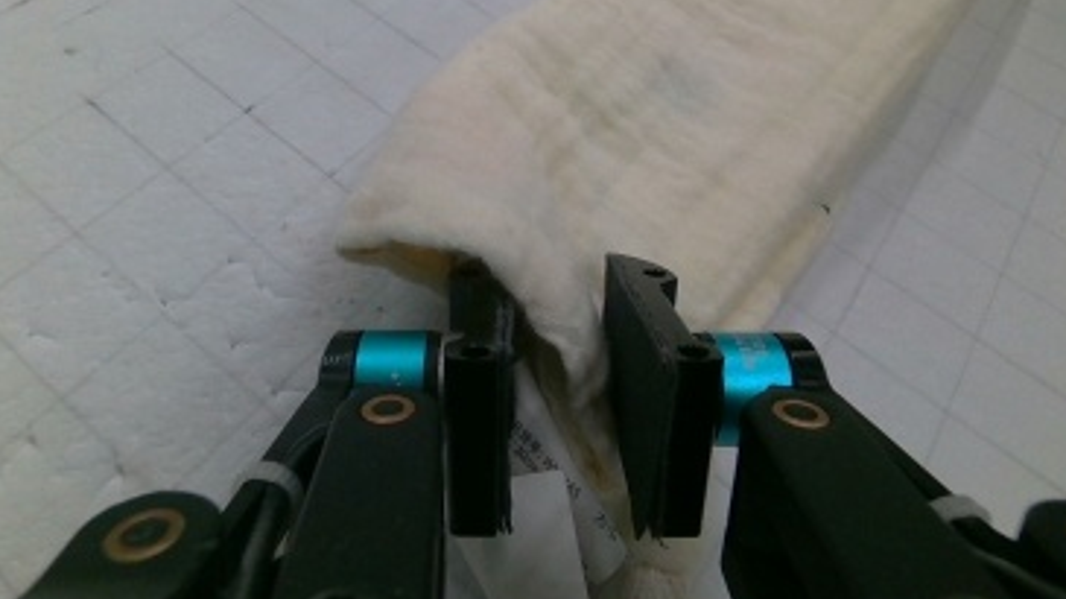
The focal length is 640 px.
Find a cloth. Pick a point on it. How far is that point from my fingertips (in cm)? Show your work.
Where the fingertips would meet: at (551, 322), depth ≈ 11.4 cm
Cloth: at (652, 124), depth ≈ 11.5 cm
Forward = object depth − fingertip depth = 11.5 − 11.4 = 0.1 cm
Right of the fingertips ≈ 1.9 cm
Down from the fingertips ≈ -3.6 cm
Straight-line distance = √(forward² + right² + down²) = √(0.1² + 1.9² + (-3.6)²) = 4.1 cm
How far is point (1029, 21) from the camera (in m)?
0.179
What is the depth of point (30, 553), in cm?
9.0
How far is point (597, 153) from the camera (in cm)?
11.0
